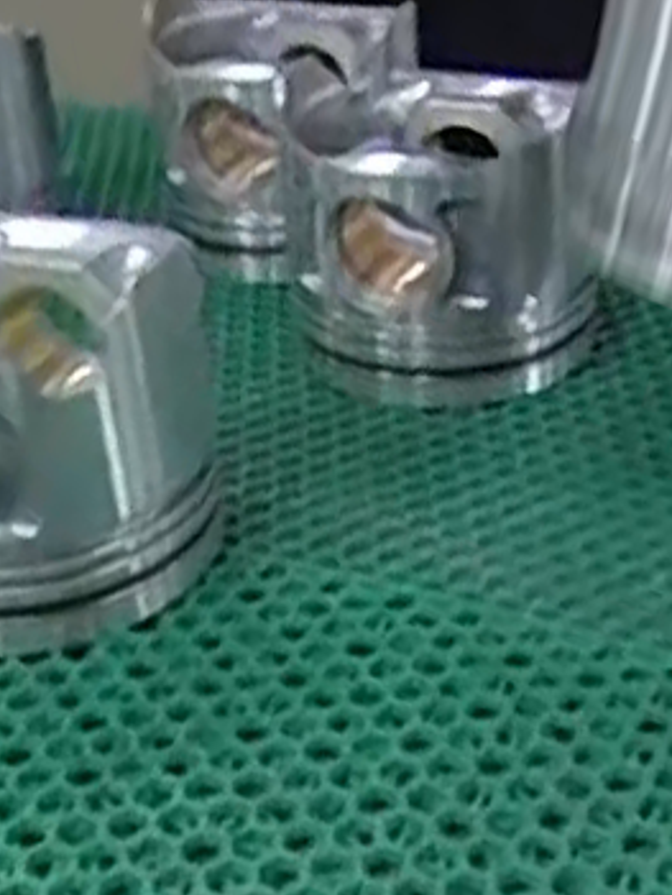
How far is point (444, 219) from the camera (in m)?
0.544
